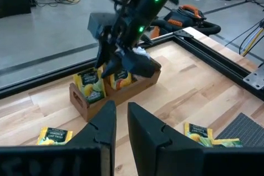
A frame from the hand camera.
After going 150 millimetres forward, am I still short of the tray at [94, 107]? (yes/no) Yes
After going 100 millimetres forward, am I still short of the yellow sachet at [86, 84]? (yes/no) Yes
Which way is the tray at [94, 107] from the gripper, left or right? Left
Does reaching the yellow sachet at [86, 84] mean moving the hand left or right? Left
